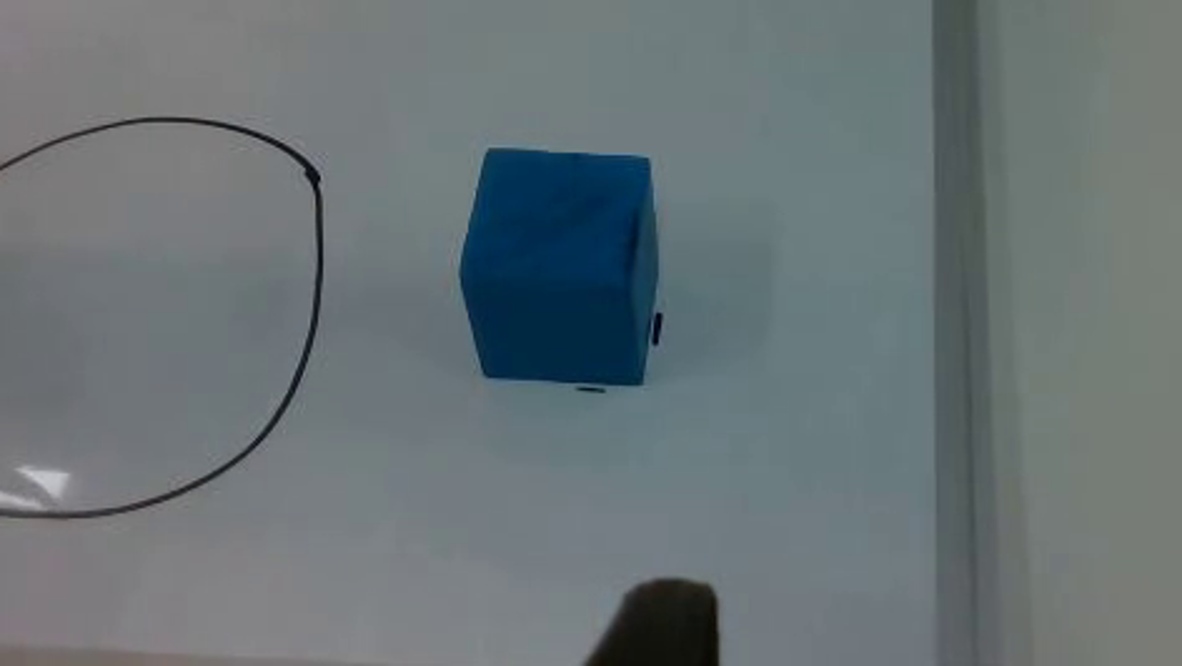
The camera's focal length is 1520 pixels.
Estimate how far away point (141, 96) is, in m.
0.542
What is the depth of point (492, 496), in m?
0.437
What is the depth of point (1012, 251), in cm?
50.0
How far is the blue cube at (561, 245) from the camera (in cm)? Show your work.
True span ≈ 6.9 cm
Edge pixels: (555, 382), (566, 155)
Apparent span = sqrt((566 - 555)^2 + (382 - 155)^2) = 227 px
Depth = focal length * true span / apparent span = 1520 * 6.9 / 227 = 46.2 cm
